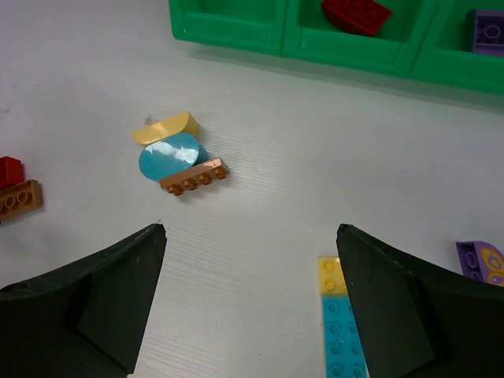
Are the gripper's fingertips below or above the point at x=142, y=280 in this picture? above
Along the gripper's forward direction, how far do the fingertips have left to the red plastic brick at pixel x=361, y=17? 24.7 cm
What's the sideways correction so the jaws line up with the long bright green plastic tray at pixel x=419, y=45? 14.5 cm to the right
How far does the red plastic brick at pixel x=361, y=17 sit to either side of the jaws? 10.9 cm to the right
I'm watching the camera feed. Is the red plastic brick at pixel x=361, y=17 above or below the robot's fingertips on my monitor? above
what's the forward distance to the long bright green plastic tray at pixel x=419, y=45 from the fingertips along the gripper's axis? 18.4 cm
